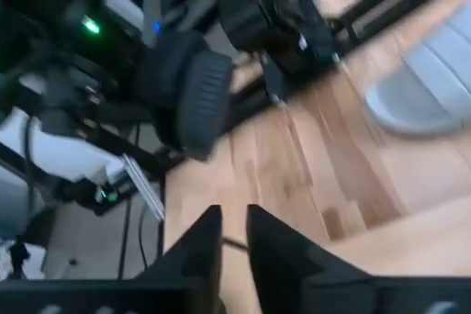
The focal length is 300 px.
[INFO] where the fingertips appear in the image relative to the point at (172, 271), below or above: above
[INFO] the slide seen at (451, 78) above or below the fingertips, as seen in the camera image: above
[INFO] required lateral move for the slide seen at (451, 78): right
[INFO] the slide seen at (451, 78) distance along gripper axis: 19.9 cm
